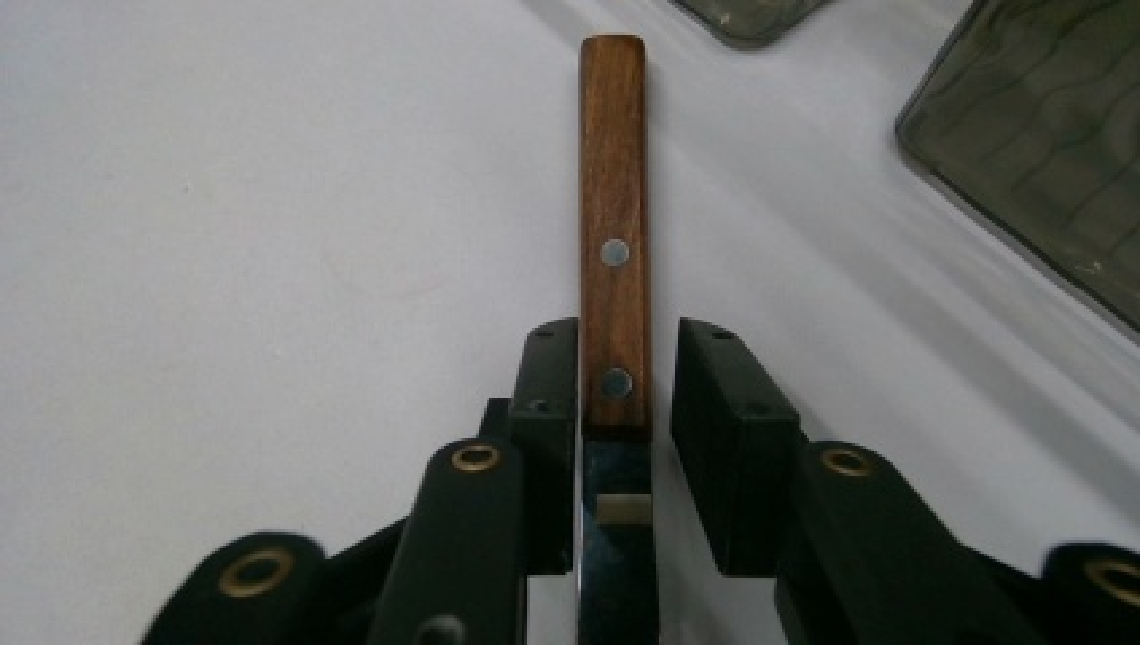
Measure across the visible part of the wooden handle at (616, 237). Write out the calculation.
Physical size ≈ 1.2 cm
Edges: (582, 238), (646, 237)
Apparent size = √((646 − 582)² + (238 − 237)²) = 64 px
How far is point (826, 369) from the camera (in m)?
0.114
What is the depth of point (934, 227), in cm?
12.4
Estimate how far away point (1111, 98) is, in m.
0.093
